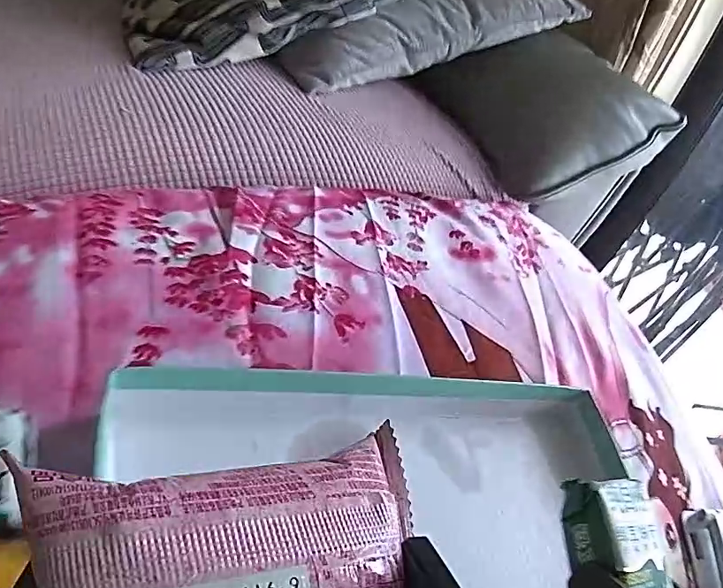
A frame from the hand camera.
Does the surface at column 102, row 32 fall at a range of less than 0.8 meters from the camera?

Yes

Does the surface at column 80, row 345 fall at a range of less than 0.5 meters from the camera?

Yes

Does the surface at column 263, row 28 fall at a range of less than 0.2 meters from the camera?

No

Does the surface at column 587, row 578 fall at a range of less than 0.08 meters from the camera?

No

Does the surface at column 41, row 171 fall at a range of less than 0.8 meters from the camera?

Yes

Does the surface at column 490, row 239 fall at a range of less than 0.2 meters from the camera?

No

